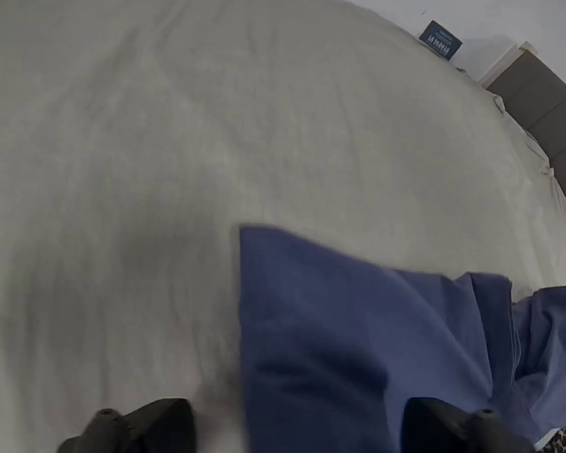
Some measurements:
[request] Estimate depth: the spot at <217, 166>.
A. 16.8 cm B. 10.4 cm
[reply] A. 16.8 cm
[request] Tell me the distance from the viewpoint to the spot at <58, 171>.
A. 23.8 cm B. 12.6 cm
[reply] B. 12.6 cm
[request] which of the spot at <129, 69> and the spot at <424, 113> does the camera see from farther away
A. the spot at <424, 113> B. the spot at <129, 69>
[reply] A. the spot at <424, 113>
